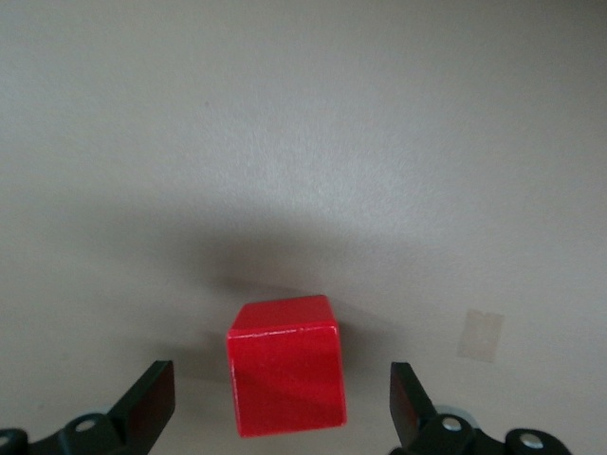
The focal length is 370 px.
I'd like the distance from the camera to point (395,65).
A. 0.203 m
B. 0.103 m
A. 0.203 m
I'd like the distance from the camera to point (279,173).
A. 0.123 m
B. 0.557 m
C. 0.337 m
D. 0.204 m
D. 0.204 m
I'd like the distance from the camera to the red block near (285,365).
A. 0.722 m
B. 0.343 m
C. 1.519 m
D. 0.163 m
D. 0.163 m
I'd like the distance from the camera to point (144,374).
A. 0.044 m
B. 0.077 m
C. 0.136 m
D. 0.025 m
C. 0.136 m
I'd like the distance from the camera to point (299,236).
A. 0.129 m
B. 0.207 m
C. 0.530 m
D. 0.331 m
B. 0.207 m
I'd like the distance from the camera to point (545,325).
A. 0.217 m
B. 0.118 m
A. 0.217 m
